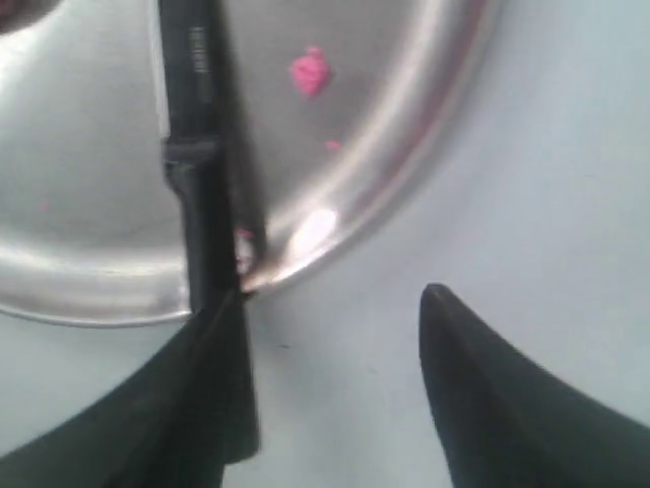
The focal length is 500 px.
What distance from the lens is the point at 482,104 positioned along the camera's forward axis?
18.2 centimetres

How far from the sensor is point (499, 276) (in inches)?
7.76

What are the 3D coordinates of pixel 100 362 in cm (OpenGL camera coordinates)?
(-9.0, -5.6, -20.2)

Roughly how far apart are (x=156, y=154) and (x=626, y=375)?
205mm

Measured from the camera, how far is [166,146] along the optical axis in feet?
0.54

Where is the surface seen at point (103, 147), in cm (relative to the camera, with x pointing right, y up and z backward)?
(-7.8, 2.6, -17.9)

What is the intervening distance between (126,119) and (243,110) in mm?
41

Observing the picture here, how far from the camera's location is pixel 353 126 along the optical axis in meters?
0.18

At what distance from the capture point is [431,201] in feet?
0.62

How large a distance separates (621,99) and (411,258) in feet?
0.31

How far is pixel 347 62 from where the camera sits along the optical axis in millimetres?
173

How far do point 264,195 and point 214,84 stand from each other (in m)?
0.04

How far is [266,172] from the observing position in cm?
18.2

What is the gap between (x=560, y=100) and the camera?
18.1cm
